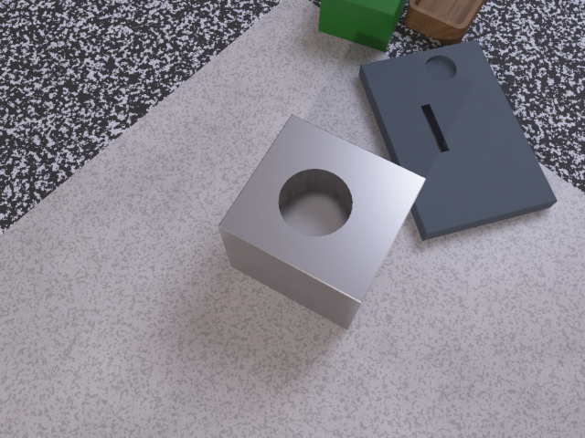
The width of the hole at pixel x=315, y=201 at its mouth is 3.6 cm.
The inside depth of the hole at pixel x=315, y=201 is 2.4 cm.
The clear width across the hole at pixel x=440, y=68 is 2.1 cm.
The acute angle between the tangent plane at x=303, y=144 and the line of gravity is 90°.
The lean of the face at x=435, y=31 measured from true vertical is 0°.
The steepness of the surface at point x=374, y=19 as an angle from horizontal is 90°.
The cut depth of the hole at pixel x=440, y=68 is 0.4 cm.
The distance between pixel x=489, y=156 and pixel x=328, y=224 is 11.9 cm.
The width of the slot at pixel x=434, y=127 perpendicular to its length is 0.6 cm.
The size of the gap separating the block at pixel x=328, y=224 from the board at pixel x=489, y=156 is 0.9 cm.
